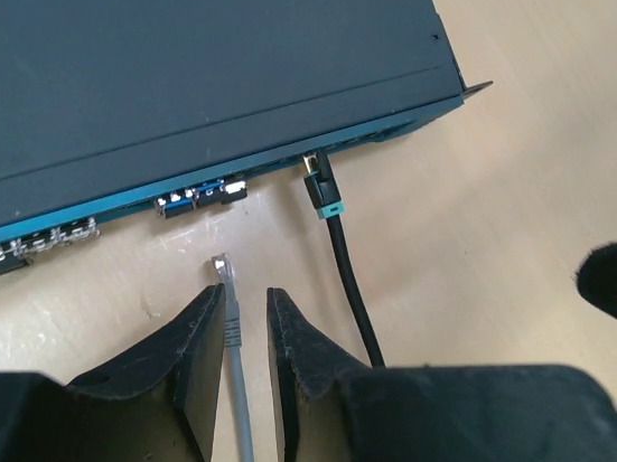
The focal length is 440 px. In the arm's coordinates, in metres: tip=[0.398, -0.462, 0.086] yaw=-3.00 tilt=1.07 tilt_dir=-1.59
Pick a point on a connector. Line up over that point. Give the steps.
Connector: pixel (321, 185)
Going straight down, the gripper lands at: (210, 301)
Gap right in the picture ≈ 0.044 m
Gap up in the picture ≈ 0.051 m
Picture right, in the arm's axes = (cos(yaw), sin(yaw)) = (cos(-3.00), sin(-3.00)) = (-0.990, -0.141)
Picture up, in the arm's axes = (-sin(yaw), cos(yaw)) = (0.141, -0.990)
Move = gap right * picture right + gap up * picture up = 0.044 * (-0.990, -0.141) + 0.051 * (0.141, -0.990) = (-0.036, -0.057) m
Target = tip + move = (0.398, -0.462) + (-0.036, -0.057) = (0.362, -0.519) m
Distance to move = sqrt((-0.036)^2 + (-0.057)^2) = 0.067 m
Lined up to begin with (within 0.02 m)? 0.067 >= 0.02, so no
